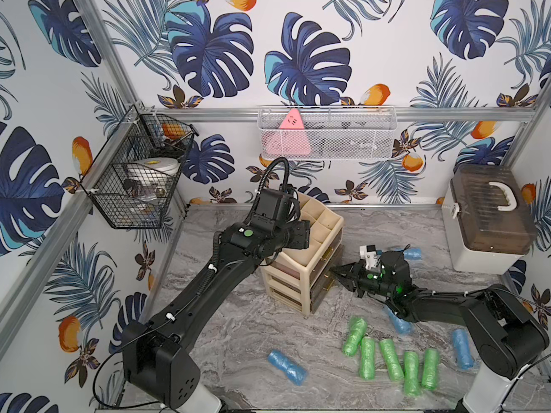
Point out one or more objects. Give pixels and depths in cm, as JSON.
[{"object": "brown lidded storage box", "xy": [488, 213], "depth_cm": 100.6}, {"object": "black wire basket", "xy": [131, 184], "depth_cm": 95.8}, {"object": "pink triangle sponge", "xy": [288, 140], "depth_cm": 89.1}, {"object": "white wire shelf basket", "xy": [318, 133], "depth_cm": 104.5}, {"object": "white bowl in basket", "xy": [155, 171], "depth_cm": 80.8}]
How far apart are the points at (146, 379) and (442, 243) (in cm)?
99.5
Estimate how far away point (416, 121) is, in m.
1.00
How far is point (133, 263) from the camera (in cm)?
97.7
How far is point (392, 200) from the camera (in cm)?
128.4
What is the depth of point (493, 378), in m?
0.55
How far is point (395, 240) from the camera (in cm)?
114.7
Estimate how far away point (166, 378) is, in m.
0.42
